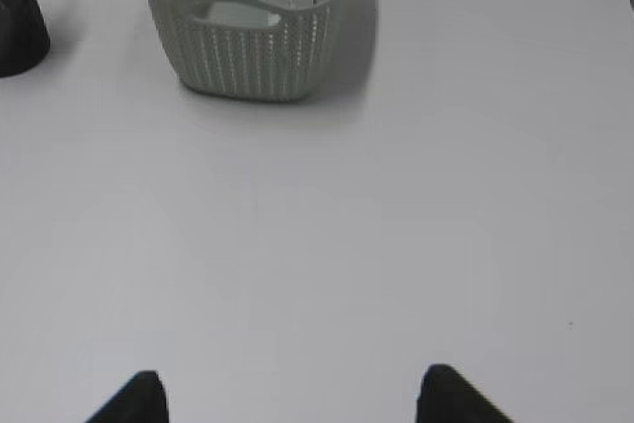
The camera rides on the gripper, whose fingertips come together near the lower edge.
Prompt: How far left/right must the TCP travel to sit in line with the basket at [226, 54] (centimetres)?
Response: 4.4 centimetres left

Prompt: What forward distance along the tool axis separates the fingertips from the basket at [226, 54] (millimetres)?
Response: roughly 400 millimetres

